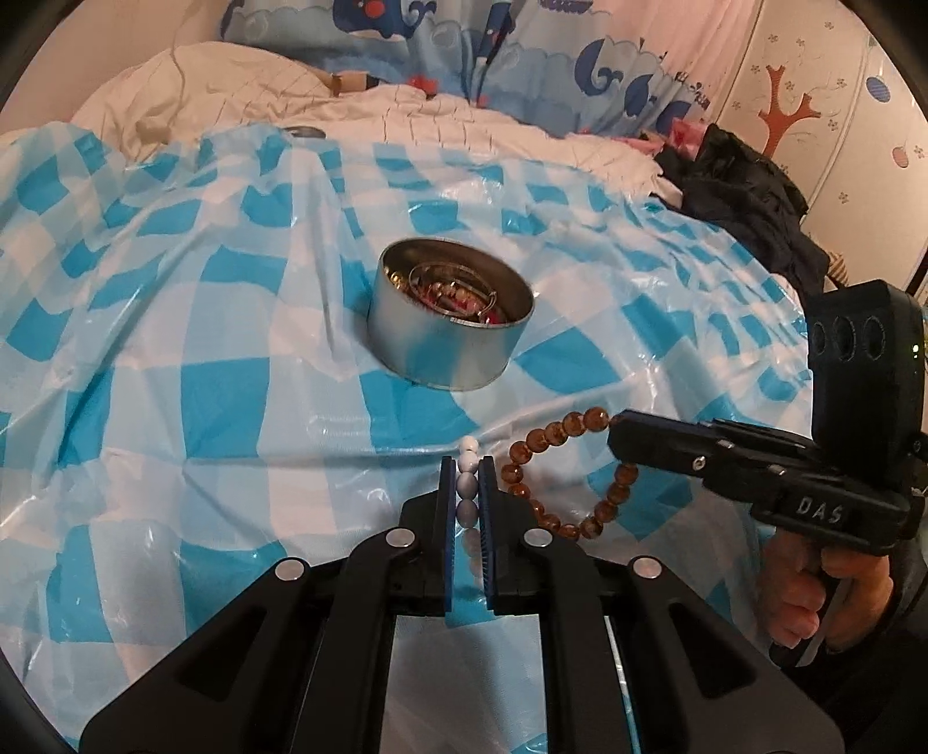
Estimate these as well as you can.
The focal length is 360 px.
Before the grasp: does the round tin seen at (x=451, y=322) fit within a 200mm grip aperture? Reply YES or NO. YES
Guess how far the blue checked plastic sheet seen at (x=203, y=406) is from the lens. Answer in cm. Approximately 15.2cm
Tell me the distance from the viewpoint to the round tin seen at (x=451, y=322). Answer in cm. Approximately 17.5cm
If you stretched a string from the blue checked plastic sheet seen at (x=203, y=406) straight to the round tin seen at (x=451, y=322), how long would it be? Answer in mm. Approximately 139mm
